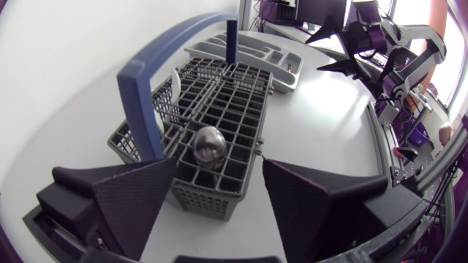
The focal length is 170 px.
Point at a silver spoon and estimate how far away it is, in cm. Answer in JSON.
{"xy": [208, 146], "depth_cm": 11.8}
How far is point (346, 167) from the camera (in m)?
0.269
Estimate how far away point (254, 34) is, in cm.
86.7
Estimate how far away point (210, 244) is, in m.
0.175
